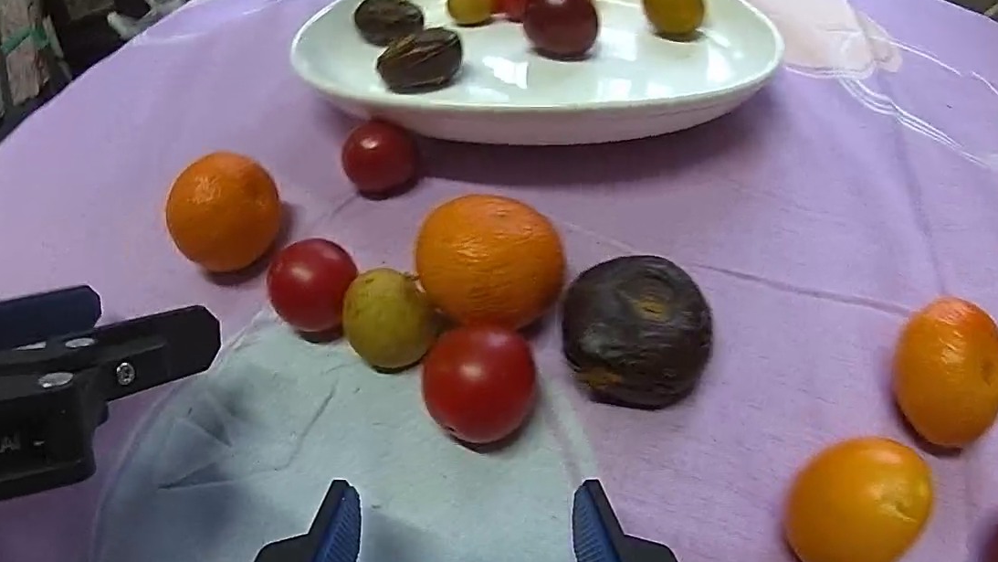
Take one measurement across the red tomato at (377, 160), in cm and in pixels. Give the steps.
Physical size ~ 3.1 cm
Opposite edges: (346, 176), (416, 141)
Apparent size = sqrt((416 - 346)**2 + (176 - 141)**2) = 78 px
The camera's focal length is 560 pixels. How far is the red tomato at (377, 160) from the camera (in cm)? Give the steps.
Depth = focal length * physical size / apparent size = 560 * 3.1 / 78 = 22.3 cm
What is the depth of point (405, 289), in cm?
16.0
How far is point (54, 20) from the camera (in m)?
1.224
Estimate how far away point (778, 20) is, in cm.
29.0
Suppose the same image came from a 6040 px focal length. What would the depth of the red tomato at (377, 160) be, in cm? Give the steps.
Depth = focal length * physical size / apparent size = 6040 * 3.1 / 78 = 240.1 cm
